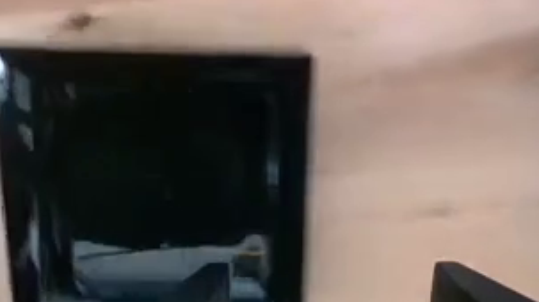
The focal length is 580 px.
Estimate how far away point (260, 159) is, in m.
0.131
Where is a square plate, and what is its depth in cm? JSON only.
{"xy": [159, 194], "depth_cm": 13.3}
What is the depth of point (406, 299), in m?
0.142
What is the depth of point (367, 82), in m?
0.130
